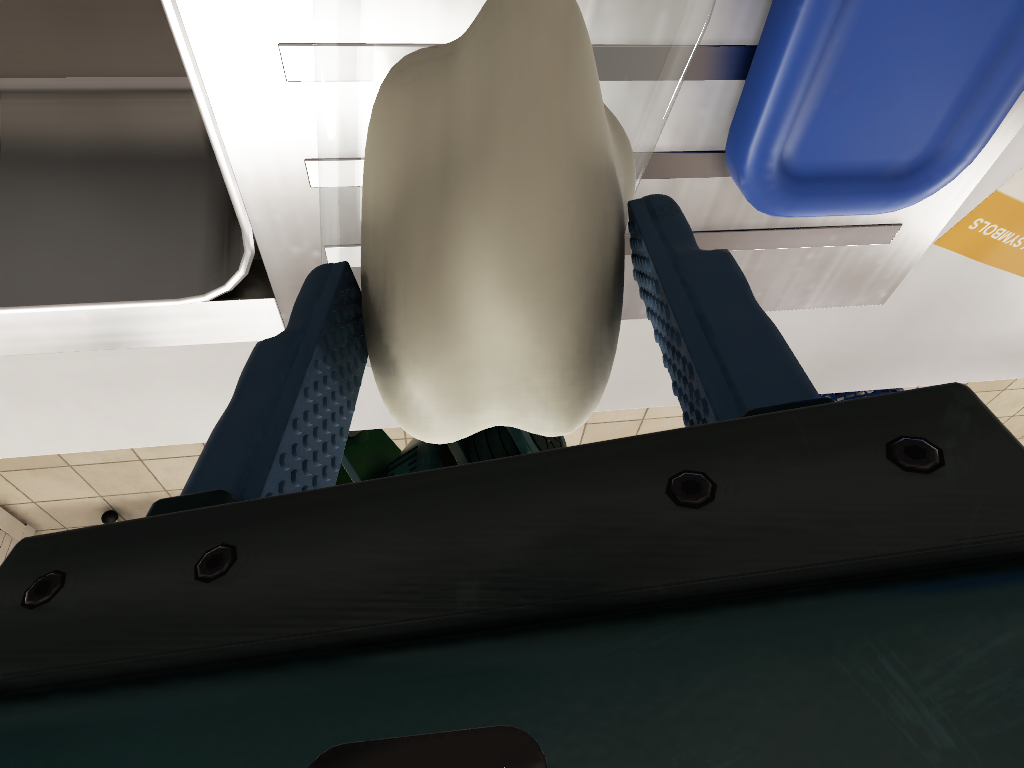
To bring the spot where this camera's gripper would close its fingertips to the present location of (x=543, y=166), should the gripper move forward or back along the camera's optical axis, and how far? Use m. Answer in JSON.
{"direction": "back", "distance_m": 0.031}

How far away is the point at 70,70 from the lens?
332mm

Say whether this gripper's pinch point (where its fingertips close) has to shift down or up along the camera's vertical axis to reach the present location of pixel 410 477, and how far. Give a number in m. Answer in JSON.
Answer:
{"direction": "down", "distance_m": 0.039}

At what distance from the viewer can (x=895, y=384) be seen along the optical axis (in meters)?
0.41

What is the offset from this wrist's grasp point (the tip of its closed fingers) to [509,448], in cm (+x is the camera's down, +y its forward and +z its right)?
(10.9, 61.5, 0.1)

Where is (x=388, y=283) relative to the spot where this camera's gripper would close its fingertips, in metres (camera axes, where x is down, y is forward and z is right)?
(0.007, -0.020, -0.022)

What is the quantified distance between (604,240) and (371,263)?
54 mm

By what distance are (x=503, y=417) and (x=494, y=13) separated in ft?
0.29

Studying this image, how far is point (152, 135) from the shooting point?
0.32 meters

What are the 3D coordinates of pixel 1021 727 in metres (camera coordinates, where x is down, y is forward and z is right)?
(0.022, 0.040, 0.033)

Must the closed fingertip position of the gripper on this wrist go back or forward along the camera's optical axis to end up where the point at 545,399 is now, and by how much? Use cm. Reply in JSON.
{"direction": "back", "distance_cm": 2.7}

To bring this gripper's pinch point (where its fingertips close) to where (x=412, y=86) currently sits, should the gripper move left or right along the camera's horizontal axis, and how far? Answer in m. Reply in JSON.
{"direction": "left", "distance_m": 0.018}

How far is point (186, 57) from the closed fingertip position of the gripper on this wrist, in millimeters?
126

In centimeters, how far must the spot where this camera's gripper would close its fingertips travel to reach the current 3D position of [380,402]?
21.3

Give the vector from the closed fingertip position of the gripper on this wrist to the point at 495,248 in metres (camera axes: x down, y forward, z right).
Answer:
(0.002, -0.030, 0.001)

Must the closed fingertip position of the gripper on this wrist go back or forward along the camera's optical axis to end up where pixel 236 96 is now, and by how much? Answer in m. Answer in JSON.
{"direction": "forward", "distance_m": 0.051}

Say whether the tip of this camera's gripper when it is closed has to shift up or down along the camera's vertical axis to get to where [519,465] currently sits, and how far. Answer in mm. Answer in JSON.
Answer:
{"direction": "down", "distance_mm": 38}

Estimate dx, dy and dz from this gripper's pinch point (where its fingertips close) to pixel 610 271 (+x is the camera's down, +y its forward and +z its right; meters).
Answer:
(0.006, -0.025, 0.025)

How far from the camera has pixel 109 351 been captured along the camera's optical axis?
0.29 metres

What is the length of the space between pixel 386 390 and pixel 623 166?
79 mm
